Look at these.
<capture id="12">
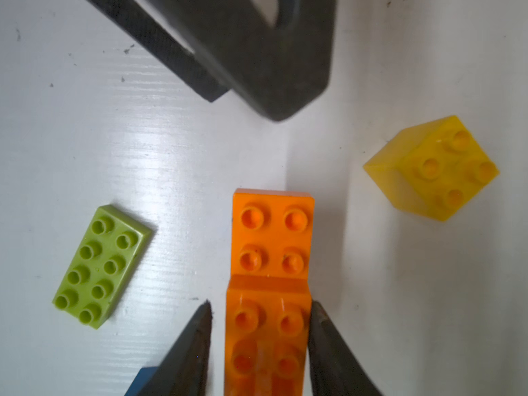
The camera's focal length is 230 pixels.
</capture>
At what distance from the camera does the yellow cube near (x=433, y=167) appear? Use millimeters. 98 millimeters
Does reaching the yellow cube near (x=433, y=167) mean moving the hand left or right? right
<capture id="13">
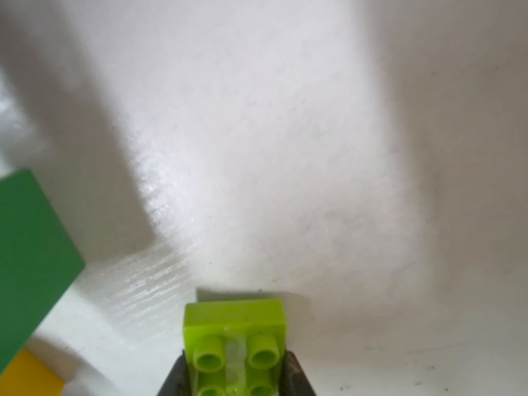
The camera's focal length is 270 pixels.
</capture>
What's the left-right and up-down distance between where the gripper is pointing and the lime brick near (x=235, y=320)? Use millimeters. right 2 millimeters; up 23 millimeters
